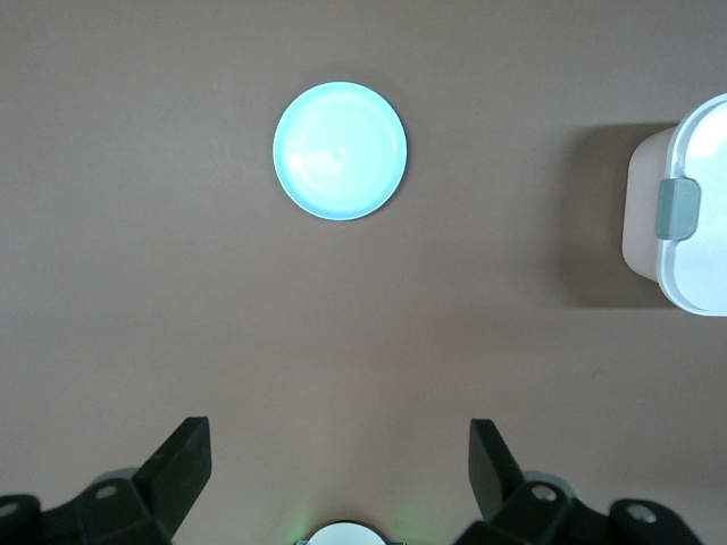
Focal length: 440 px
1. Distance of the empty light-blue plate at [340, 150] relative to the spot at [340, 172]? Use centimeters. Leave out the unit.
3.0
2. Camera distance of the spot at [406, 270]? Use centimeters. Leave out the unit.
64.9
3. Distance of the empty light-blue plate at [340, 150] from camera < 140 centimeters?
Yes.
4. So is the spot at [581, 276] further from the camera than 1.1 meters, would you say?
No.
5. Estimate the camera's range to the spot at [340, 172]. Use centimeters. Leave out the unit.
62.2
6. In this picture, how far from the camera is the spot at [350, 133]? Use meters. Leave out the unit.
0.611
